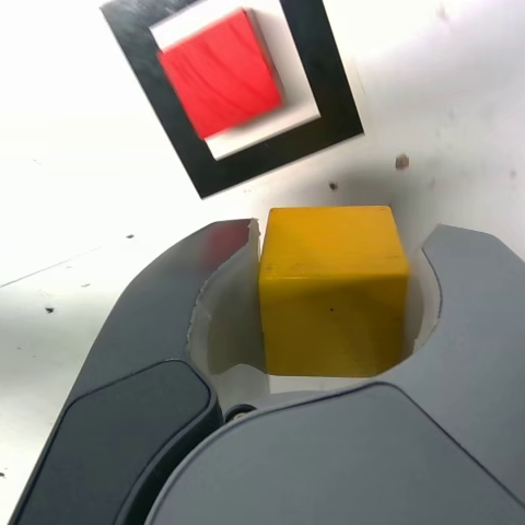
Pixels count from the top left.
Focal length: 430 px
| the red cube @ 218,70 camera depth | 18 cm |
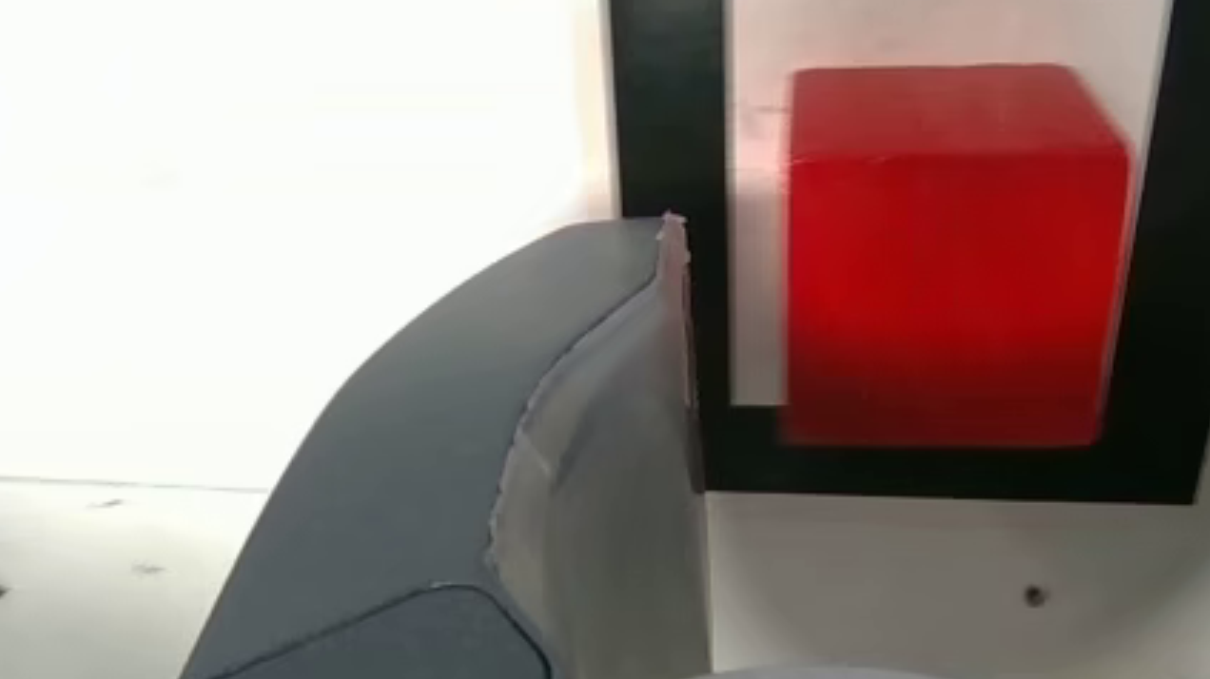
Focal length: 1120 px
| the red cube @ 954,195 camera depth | 13 cm |
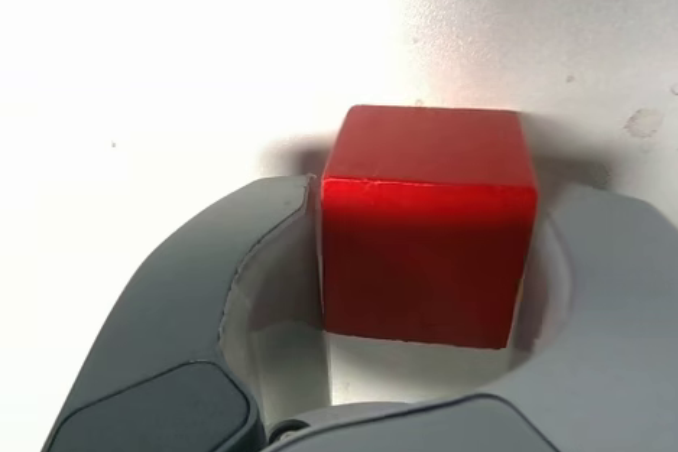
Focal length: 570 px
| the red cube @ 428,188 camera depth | 10 cm |
